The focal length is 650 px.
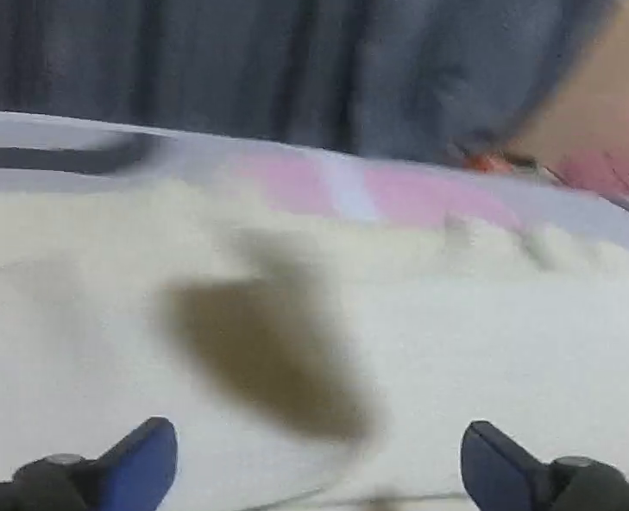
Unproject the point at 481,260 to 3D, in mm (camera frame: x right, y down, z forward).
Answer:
(81, 2, 305)

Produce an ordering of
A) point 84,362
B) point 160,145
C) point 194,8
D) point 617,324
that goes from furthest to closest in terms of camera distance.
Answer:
1. point 194,8
2. point 160,145
3. point 617,324
4. point 84,362

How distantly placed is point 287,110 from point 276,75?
0.07 meters

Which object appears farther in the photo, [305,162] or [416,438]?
[305,162]

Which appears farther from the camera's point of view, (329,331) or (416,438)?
(329,331)

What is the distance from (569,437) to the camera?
214mm

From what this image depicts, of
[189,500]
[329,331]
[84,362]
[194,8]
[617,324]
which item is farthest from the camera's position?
[194,8]

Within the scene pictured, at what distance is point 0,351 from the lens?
0.19 m

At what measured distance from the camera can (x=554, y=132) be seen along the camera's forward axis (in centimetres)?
134.1

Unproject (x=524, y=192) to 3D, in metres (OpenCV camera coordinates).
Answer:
(0.132, -0.041, 0.390)

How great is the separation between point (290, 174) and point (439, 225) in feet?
0.27

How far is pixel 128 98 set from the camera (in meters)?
1.13

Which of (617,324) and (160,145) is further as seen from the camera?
(160,145)

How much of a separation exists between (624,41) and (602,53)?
6.3 cm

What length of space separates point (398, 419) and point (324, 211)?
0.441ft

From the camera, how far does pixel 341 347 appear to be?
8.90 inches

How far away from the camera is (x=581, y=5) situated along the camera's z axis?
111.8 centimetres

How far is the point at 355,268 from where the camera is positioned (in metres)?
0.27

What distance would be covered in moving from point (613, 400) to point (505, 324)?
58 millimetres

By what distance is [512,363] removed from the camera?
0.24m

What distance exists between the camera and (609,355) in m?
0.26

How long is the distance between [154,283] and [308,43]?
102.1 cm

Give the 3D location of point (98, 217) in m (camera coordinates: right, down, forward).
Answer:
(-0.091, -0.016, 0.260)
